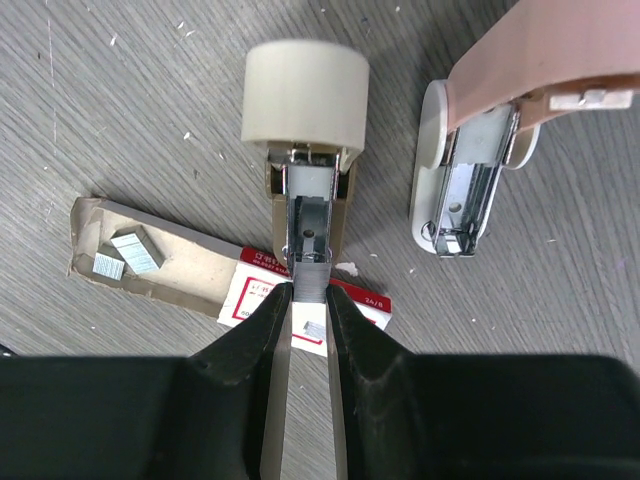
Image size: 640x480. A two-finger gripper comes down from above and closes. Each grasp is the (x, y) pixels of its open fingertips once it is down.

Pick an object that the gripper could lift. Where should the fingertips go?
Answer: [[177, 314], [186, 201]]

